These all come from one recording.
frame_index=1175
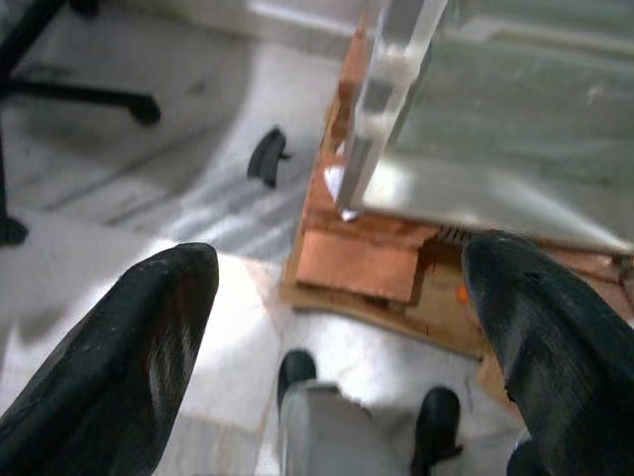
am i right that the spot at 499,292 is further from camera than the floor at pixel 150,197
no

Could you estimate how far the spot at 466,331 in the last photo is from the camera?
72.6 cm

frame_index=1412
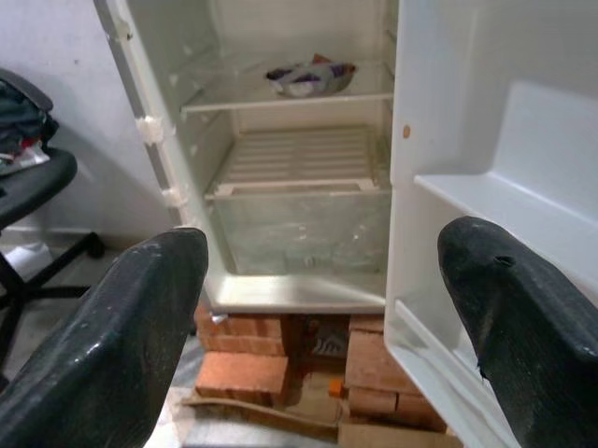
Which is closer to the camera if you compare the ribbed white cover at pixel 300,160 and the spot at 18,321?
the ribbed white cover at pixel 300,160

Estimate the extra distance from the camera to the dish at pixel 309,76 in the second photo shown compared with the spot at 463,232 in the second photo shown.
53.7 cm

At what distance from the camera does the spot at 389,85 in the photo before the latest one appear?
28.6 cm

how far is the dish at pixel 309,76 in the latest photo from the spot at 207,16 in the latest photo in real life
30.6 cm

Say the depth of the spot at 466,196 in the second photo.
40.8 cm

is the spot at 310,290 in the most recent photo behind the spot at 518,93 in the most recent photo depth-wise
yes

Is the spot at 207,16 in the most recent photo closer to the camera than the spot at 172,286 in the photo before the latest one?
no

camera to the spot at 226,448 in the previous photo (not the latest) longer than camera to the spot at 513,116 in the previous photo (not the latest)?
yes

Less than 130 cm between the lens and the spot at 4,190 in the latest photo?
yes

